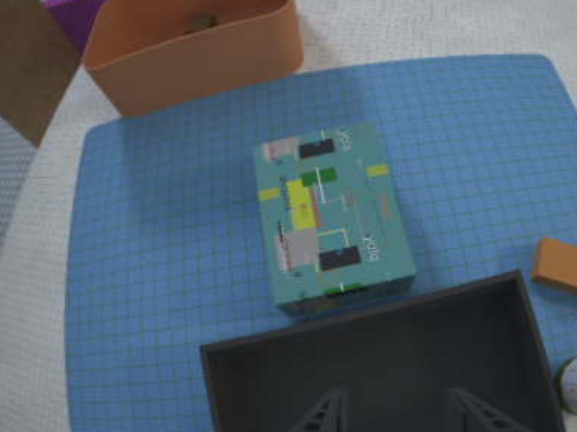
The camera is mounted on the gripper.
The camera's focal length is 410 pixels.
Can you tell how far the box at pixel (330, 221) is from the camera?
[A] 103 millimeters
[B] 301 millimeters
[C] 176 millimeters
B
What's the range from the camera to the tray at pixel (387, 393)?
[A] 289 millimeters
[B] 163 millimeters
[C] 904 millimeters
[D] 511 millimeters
A
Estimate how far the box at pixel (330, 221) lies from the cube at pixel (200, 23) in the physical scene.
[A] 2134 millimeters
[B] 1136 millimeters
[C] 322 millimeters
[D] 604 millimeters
C
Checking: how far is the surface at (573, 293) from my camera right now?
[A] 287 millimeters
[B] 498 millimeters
A
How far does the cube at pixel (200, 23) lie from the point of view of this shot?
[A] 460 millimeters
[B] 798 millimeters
A
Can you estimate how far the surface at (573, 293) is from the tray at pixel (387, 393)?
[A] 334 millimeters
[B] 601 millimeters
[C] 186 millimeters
C
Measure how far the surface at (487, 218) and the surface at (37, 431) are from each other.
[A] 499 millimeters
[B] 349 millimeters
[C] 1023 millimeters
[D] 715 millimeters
A
